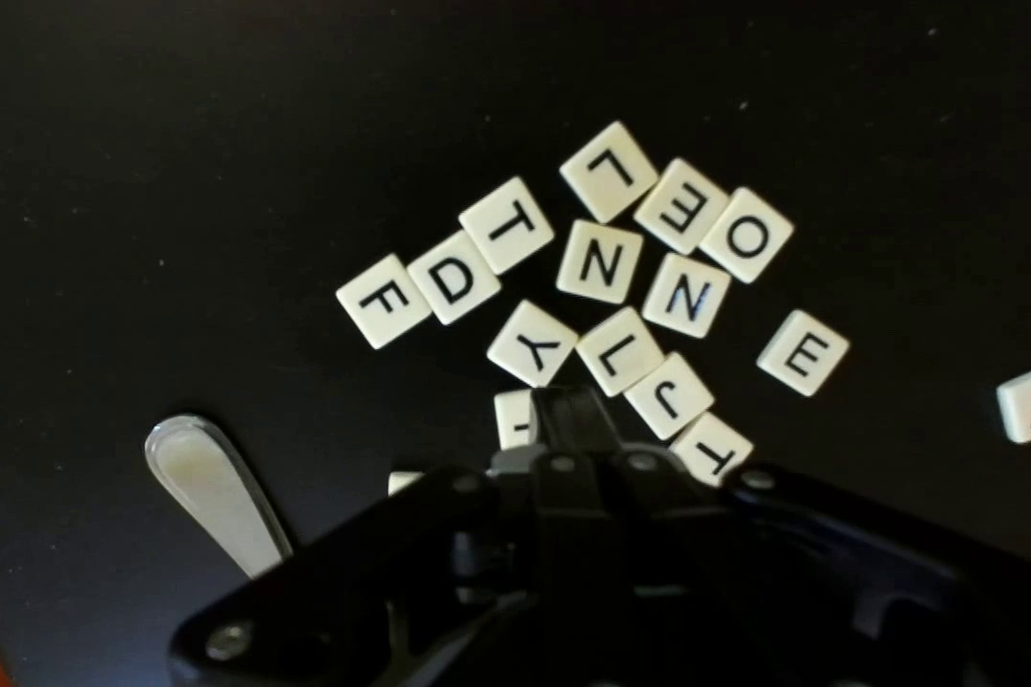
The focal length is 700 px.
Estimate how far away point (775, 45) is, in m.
0.175
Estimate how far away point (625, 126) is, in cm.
17.8
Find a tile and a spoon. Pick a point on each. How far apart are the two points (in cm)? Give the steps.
Tile: pixel (510, 419), depth ≈ 19.5 cm
Spoon: pixel (212, 492), depth ≈ 19.7 cm
Difference across the image ≈ 8.6 cm
Depth difference = 19.7 - 19.5 = 0.2 cm
Total distance = √(difference across the image² + depth difference²) = √(8.6² + 0.2²) = 8.6 cm
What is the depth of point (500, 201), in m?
0.179
